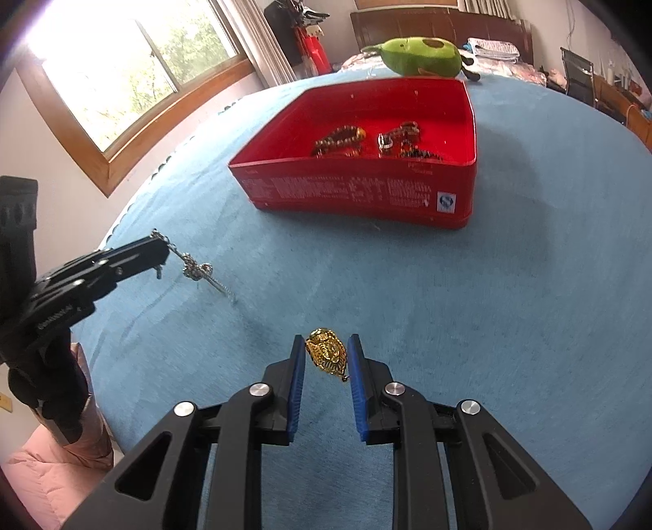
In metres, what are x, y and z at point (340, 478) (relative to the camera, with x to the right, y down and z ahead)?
(0.010, 0.134, 0.130)

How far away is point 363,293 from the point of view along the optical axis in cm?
19.4

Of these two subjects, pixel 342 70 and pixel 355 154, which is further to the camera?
pixel 342 70

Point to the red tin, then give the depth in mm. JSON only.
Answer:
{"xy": [367, 179], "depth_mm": 191}

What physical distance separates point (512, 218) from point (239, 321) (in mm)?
272

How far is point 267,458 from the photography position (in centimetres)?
14.9

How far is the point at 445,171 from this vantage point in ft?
0.500

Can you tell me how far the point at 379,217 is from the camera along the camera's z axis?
0.738 feet

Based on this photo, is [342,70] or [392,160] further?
[342,70]

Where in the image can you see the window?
[122,78]

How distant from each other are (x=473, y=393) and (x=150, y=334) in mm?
335

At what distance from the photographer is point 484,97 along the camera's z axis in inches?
11.67

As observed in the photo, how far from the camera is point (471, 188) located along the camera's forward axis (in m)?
0.160

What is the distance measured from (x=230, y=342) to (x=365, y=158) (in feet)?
0.629

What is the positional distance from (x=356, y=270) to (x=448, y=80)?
300 mm

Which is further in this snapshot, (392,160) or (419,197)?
(419,197)

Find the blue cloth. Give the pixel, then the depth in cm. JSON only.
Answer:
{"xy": [509, 285], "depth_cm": 15.7}

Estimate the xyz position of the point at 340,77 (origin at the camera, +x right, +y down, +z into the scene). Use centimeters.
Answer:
(4.2, -55.0, 52.3)

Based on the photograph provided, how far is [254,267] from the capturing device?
24.3 cm

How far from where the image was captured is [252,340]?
204 mm
